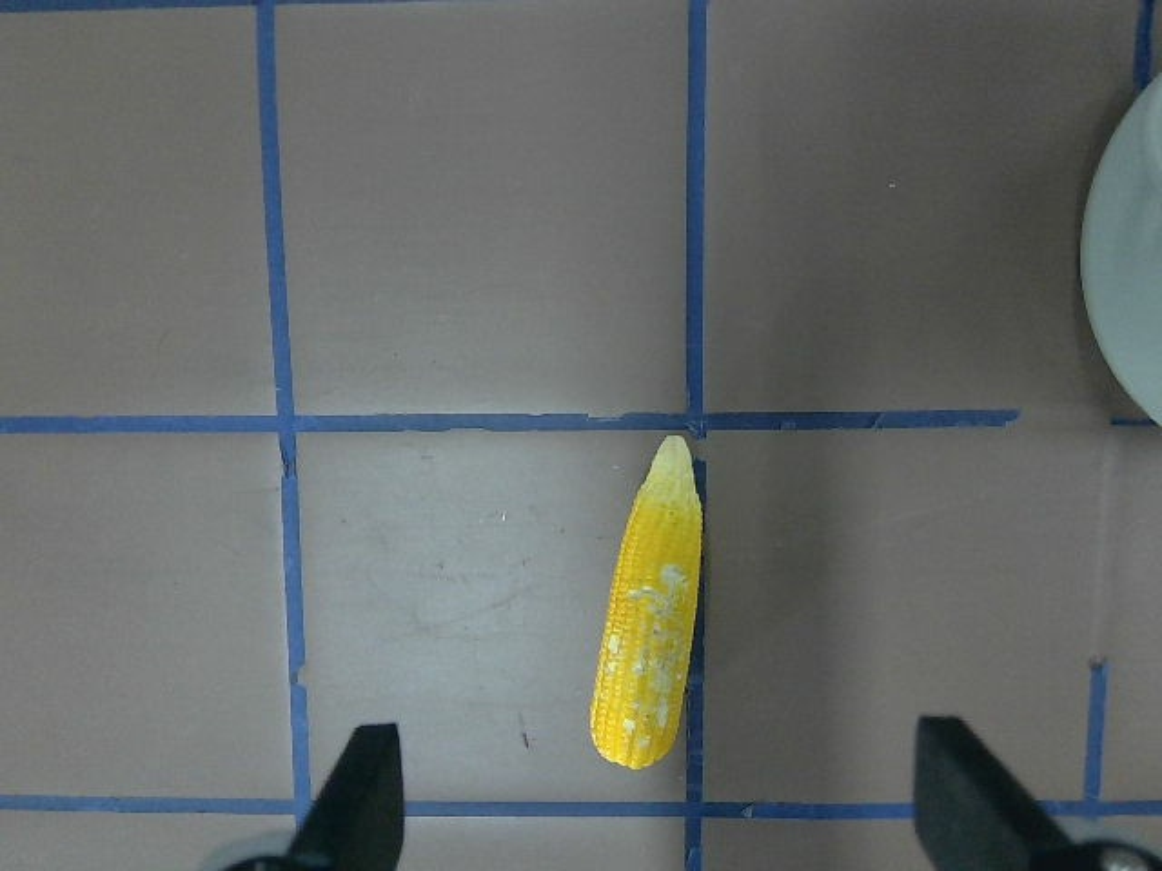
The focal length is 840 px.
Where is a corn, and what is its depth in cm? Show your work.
Position in the image: (643, 663)
Endpoints: (627, 766), (679, 438)
Apparent span = √((679 - 627)² + (766 - 438)²) = 332 px
Actual span ≈ 18.4 cm
Depth = focal length · actual span / apparent span = 840 · 18.4 / 332 = 46.6 cm
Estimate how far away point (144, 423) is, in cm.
49.7
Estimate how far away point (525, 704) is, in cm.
51.4
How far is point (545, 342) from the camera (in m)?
0.485
